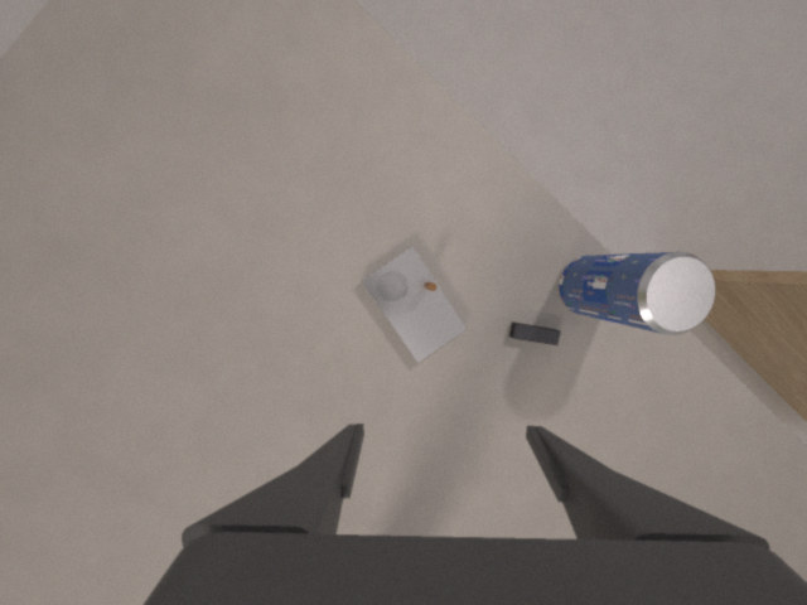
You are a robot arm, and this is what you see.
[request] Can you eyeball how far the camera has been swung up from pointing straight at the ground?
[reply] 9 degrees.
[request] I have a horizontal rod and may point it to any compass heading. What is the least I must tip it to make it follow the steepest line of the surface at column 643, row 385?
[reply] 0 degrees.
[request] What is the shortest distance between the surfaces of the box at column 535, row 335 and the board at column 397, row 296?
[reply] 5cm.
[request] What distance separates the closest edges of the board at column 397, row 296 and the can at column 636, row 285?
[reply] 11cm.
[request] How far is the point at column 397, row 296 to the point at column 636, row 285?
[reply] 21cm.
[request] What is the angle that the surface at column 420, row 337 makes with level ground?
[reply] 0 degrees.
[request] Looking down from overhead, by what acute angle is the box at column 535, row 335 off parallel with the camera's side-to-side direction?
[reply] 10 degrees.
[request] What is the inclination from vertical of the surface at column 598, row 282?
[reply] 0 degrees.
